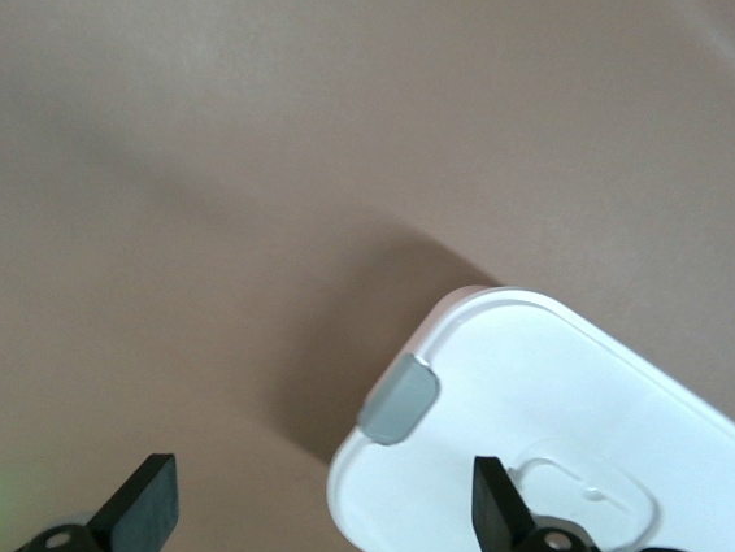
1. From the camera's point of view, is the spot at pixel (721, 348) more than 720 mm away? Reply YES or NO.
NO
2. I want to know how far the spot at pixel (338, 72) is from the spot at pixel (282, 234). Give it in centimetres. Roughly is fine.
They're about 15 cm apart.
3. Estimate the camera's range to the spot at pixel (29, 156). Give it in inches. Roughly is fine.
Maybe 18 in.
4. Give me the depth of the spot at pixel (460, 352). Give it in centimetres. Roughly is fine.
Roughly 34 cm.
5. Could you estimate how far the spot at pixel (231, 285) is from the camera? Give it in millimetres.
Estimated at 485 mm.
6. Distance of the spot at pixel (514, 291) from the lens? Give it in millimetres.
About 341 mm from the camera.
